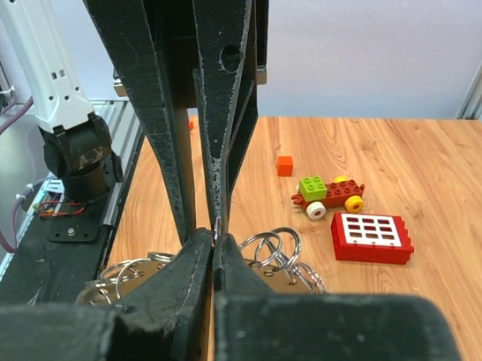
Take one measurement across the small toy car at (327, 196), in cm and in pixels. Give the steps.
Physical span ≈ 10.8 cm
Opposite edges: (291, 198), (361, 196)
Span in pixels = √((361 − 291)² + (198 − 196)²) = 70 px
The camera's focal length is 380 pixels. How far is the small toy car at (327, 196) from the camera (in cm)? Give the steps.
Distance = focal length × physical span ÷ span in pixels = 380 × 10.8 ÷ 70 = 58.6 cm
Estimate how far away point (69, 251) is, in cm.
52.6
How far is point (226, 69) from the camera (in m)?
0.14
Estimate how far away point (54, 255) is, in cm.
51.9
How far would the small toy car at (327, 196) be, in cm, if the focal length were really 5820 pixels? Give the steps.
Distance = focal length × physical span ÷ span in pixels = 5820 × 10.8 ÷ 70 = 897.9 cm
